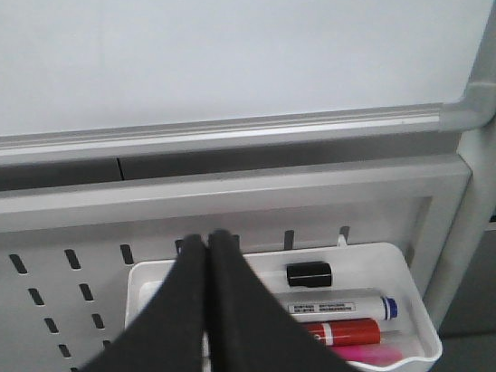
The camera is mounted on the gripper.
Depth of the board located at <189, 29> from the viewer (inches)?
9.7
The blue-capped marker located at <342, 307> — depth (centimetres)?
32.3
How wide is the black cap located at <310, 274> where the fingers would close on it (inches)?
0.7
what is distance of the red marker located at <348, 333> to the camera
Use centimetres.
31.3
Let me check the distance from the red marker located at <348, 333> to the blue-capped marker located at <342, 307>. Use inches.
0.7
